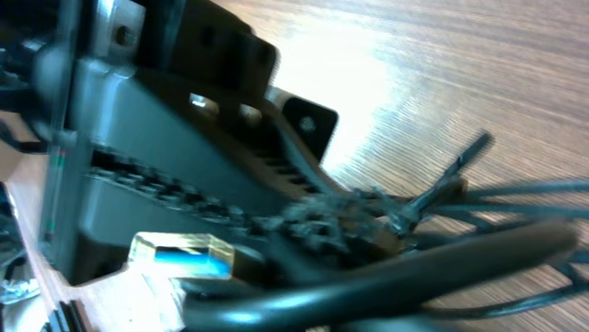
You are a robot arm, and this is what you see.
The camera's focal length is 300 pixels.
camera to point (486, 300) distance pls Roughly 197 mm
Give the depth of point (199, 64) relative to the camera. Roughly 105 mm
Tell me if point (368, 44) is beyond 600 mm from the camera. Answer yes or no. No
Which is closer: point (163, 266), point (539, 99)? Point (163, 266)
